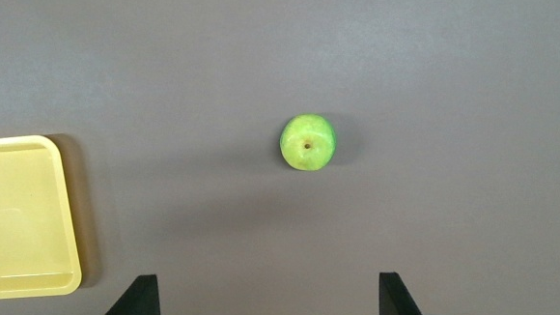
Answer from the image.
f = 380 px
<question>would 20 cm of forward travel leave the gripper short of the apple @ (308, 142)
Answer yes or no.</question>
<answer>yes</answer>
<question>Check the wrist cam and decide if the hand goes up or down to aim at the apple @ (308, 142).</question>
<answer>up</answer>
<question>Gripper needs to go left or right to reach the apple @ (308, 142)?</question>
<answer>right</answer>
